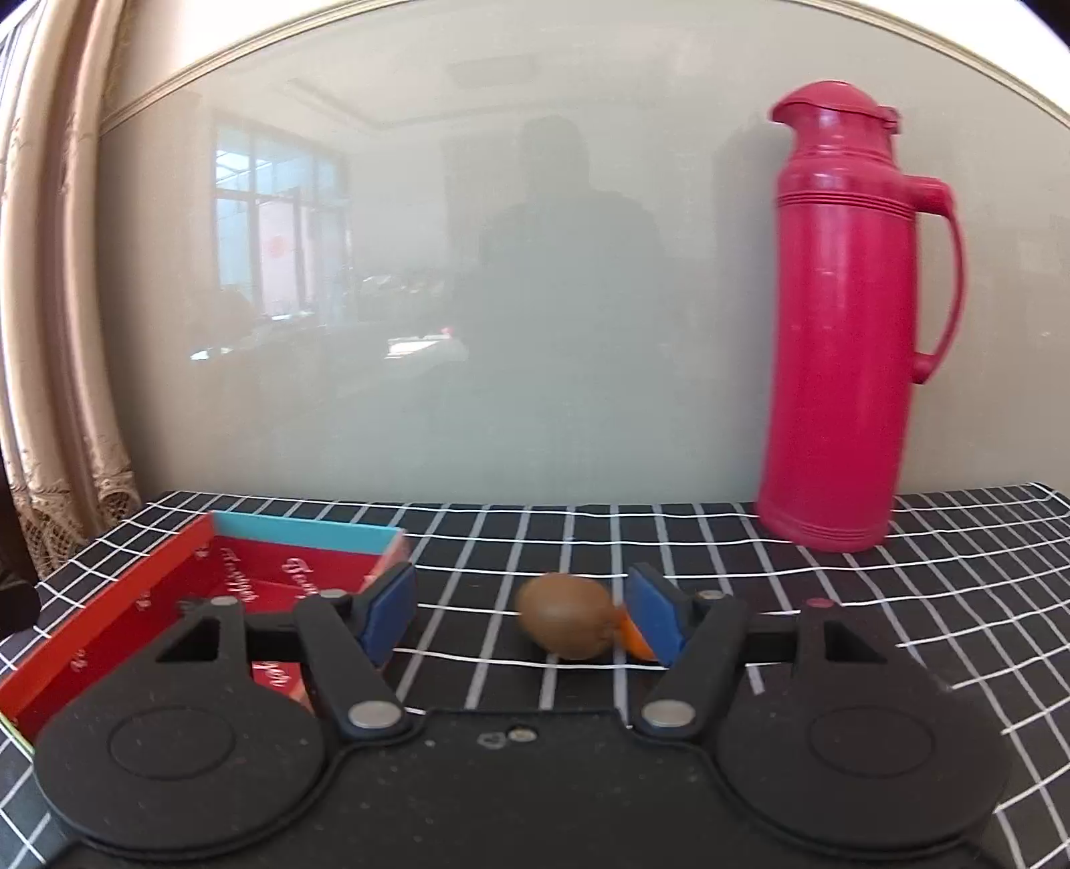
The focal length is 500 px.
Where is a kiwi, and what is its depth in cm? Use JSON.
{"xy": [568, 622], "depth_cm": 25.2}
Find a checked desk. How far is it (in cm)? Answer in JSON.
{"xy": [869, 603], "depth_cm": 27.7}
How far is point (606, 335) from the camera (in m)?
0.445
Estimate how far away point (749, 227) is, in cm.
39.1
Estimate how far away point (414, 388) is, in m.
0.486
